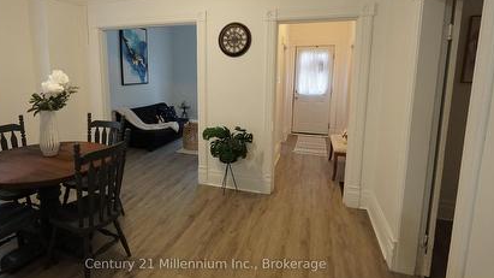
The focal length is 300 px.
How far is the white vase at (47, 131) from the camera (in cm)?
240.4
